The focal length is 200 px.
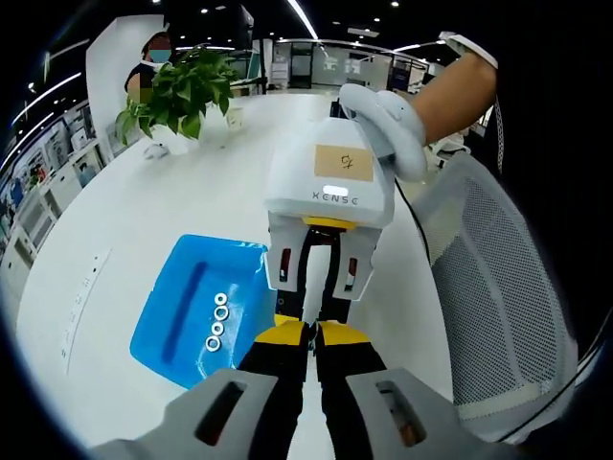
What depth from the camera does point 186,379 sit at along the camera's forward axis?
0.464 ft

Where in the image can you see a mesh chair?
[498, 307]

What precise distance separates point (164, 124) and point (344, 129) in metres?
0.503

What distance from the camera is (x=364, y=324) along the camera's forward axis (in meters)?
0.211

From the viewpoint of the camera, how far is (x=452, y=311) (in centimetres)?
24.6

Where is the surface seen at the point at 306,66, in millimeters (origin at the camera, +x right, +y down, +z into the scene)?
(-104, -4674, 4343)

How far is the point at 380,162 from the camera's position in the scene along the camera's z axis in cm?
9.6

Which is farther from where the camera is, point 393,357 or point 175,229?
point 175,229

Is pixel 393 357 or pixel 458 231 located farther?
pixel 458 231

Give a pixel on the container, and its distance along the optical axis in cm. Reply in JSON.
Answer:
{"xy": [183, 307], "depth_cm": 20.4}

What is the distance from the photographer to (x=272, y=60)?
4.240 meters

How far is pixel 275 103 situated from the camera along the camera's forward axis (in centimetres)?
103.8

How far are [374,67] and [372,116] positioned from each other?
19.829ft

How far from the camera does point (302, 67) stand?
14.373 feet

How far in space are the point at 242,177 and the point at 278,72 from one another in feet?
20.267

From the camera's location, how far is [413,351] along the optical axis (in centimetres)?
18.4

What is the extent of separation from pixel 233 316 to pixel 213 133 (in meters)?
0.705

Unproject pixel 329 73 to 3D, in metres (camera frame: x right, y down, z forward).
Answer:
(0.513, -4.419, 4.381)

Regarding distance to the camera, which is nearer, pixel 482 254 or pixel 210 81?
pixel 482 254
